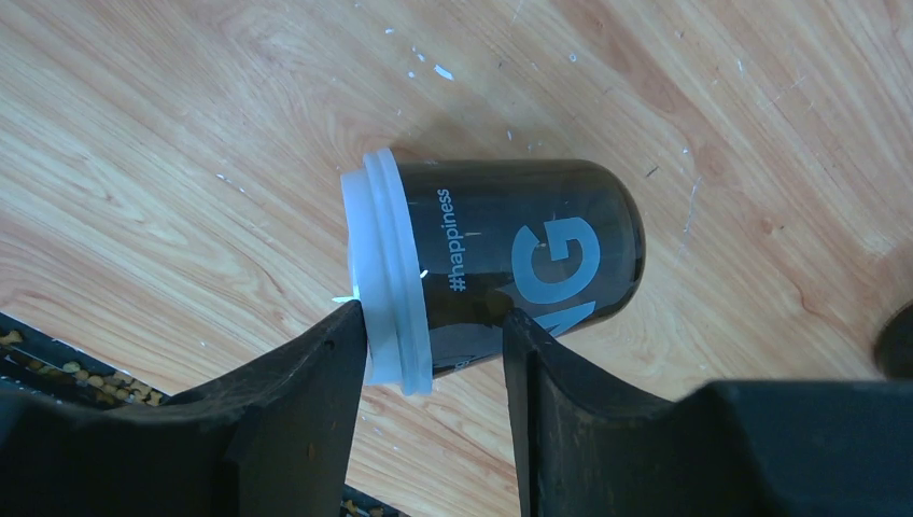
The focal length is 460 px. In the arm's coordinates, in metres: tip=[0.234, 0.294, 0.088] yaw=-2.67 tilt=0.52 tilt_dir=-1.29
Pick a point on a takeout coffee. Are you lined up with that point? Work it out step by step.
Takeout coffee: at (528, 253)
Going straight down, the gripper lands at: (433, 311)
Offset right in the picture ≈ 0.029 m
Offset up in the picture ≈ 0.020 m
Picture right, in the arm's axes = (cos(yaw), sin(yaw)) = (cos(-2.67), sin(-2.67)) = (-0.891, -0.454)
Picture up, in the arm's axes = (-sin(yaw), cos(yaw)) = (0.454, -0.891)
Move = offset right · picture right + offset up · picture up = 0.029 · (-0.891, -0.454) + 0.020 · (0.454, -0.891) = (-0.017, -0.031) m
New position = tip + move = (0.234, 0.294) + (-0.017, -0.031) = (0.217, 0.263) m
Length of the move = √((-0.017)² + (-0.031)²) = 0.035 m
Lined up (within 0.02 m)? 0.035 ≥ 0.02, so no
